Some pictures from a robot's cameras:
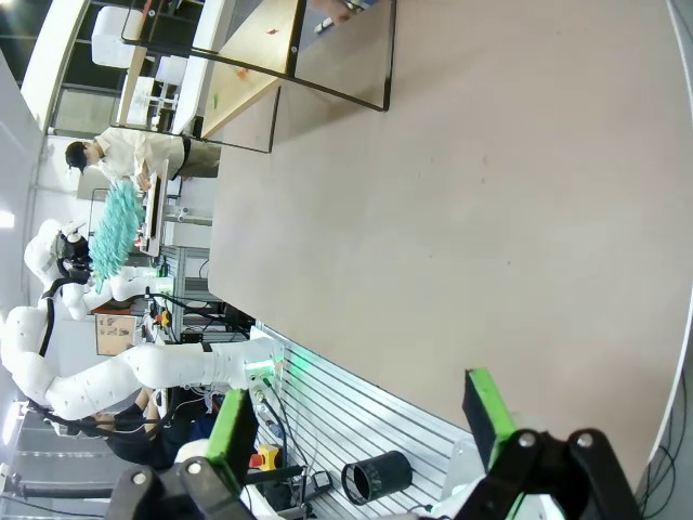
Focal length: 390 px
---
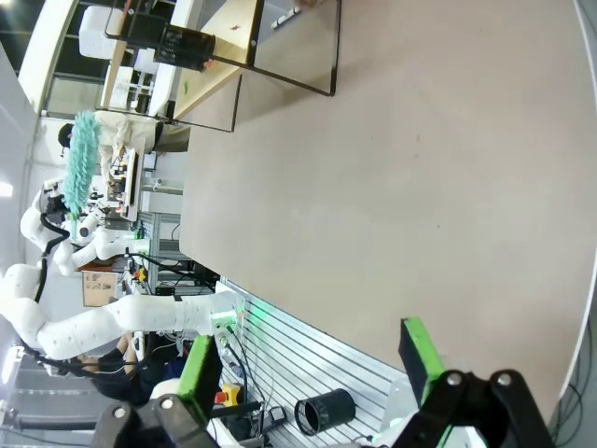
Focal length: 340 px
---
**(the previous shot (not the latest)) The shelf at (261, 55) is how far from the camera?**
0.499 m.

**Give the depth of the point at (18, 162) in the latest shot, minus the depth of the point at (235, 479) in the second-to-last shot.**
3.602 m.

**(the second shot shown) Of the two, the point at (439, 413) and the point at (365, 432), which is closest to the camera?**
The point at (439, 413).

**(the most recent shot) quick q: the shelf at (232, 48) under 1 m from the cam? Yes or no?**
Yes.

